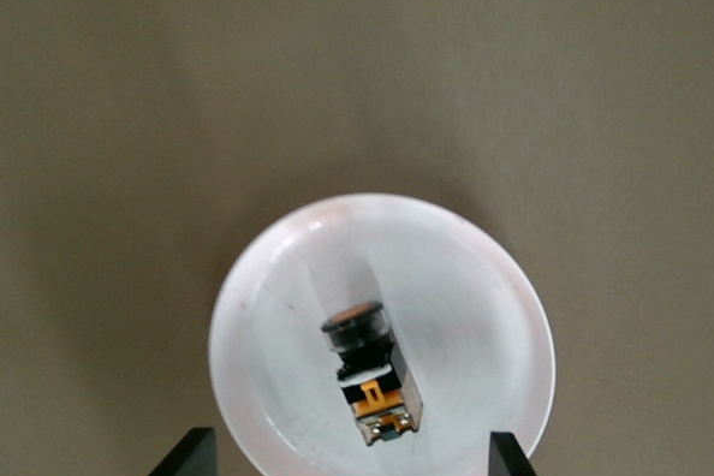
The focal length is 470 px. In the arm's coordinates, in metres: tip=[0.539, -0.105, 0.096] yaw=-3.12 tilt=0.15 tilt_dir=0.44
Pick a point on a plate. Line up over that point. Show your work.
Plate: pixel (465, 313)
Spot straight below the gripper: (381, 374)
Offset right in the image ≈ 0.040 m
Offset up in the image ≈ 0.022 m
Image right, in the arm's axes = (cos(yaw), sin(yaw)) = (cos(-3.12), sin(-3.12)) = (-1.000, -0.022)
Image up, in the arm's axes = (-sin(yaw), cos(yaw)) = (0.022, -1.000)
Move = offset right * image right + offset up * image up = 0.040 * (-1.000, -0.022) + 0.022 * (0.022, -1.000) = (-0.040, -0.023) m
Target = tip + move = (0.539, -0.105) + (-0.040, -0.023) = (0.499, -0.128) m
Length of the move = sqrt((-0.040)^2 + (-0.023)^2) = 0.046 m
Already lined up (within 0.02 m)? 0.046 >= 0.02, so no
